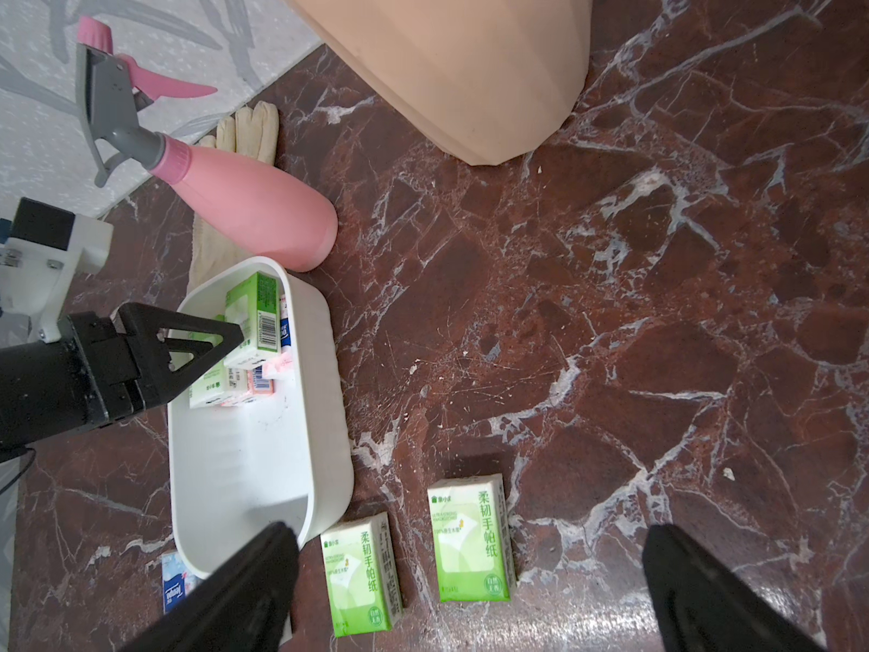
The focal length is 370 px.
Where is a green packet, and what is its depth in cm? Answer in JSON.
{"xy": [468, 508], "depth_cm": 26.6}
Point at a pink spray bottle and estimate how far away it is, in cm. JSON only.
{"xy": [277, 218], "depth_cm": 33.4}
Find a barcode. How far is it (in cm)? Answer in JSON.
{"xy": [266, 320], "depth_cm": 34.0}
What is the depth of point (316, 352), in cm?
33.1
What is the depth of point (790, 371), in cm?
23.2
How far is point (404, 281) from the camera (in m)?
0.351
